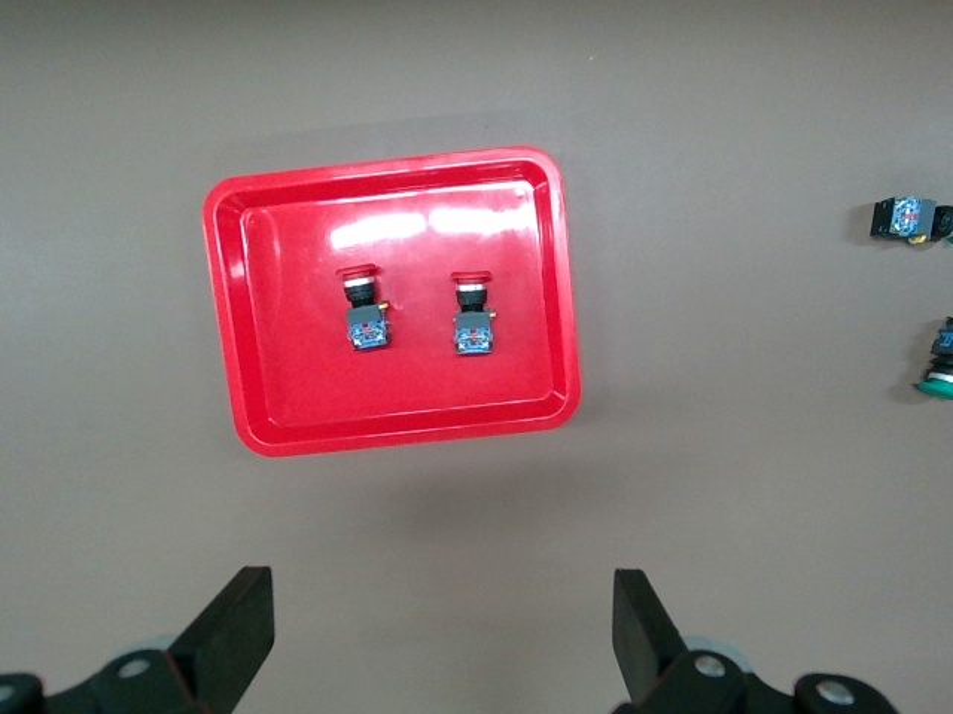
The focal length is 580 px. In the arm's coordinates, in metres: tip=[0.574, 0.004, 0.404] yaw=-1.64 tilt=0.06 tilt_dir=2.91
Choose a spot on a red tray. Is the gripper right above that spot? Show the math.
Red tray: at (389, 432)
Going straight down, the gripper lands at: (474, 367)
Error right in the picture ~ -0.082 m
Error up in the picture ~ -0.057 m
Picture right, in the arm's axes = (cos(yaw), sin(yaw)) = (cos(-1.64), sin(-1.64)) = (-0.069, -0.998)
Picture up, in the arm's axes = (-sin(yaw), cos(yaw)) = (0.998, -0.069)
Move = error right * picture right + error up * picture up = -0.082 * (-0.069, -0.998) + (-0.057) * (0.998, -0.069) = (-0.051, 0.086) m
Goal = tip + move = (0.574, 0.004) + (-0.051, 0.086) = (0.523, 0.090) m
Length of the move = sqrt((-0.051)**2 + 0.086**2) = 0.100 m
Lined up (within 0.02 m)? 0.100 >= 0.02, so no
